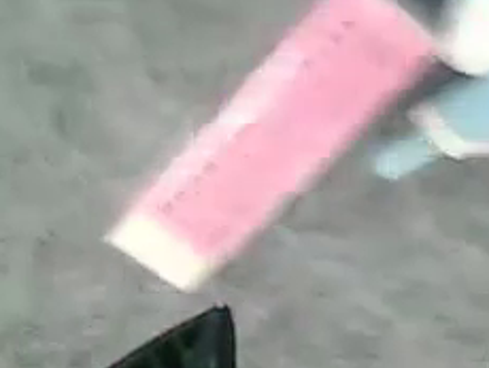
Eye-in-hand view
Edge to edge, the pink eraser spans 2.0 cm.
